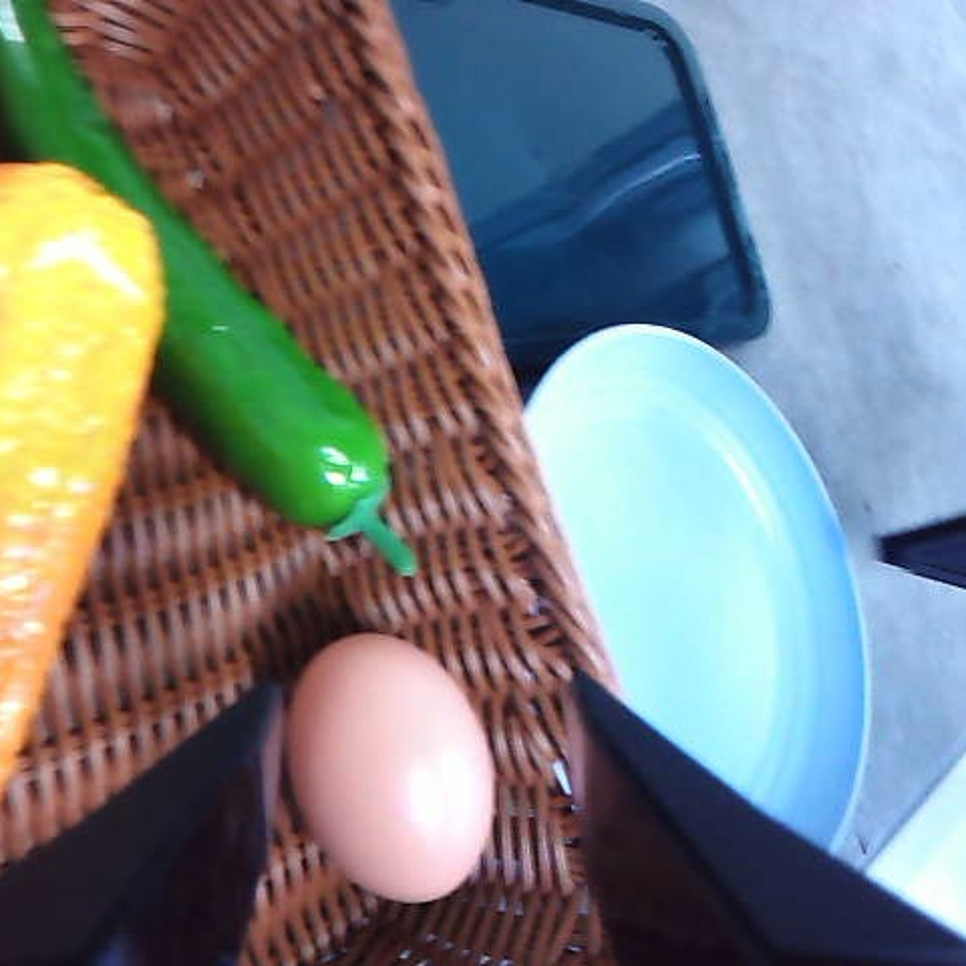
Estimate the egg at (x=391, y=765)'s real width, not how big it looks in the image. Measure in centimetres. 4.4 centimetres
